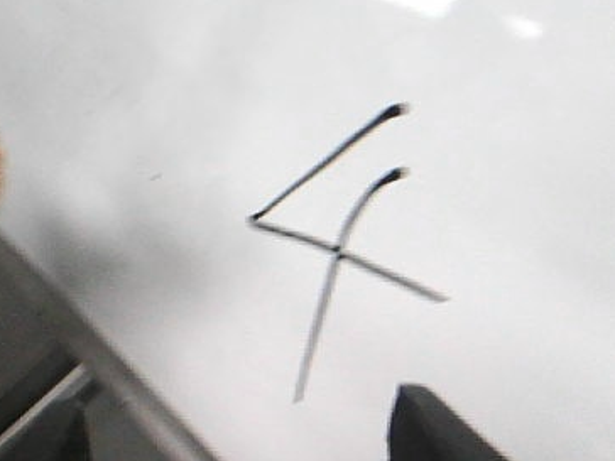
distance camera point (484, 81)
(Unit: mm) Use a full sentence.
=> The distance from the camera to point (484, 81) comes out to 243 mm.
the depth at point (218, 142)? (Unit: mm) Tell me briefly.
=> Looking through the camera, point (218, 142) is about 328 mm away.
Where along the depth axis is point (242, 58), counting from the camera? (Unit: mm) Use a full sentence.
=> Relative to the camera, point (242, 58) sits at a depth of 313 mm.
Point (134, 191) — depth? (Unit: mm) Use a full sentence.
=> The estimated depth of point (134, 191) from the camera is 372 mm.
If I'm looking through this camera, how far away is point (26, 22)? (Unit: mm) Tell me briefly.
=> In camera coordinates, point (26, 22) has a depth of 423 mm.
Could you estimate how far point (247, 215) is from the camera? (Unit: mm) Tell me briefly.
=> The camera sees point (247, 215) at a depth of 320 mm.
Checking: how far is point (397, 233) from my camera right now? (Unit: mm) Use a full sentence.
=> The distance from the camera to point (397, 233) comes out to 270 mm.
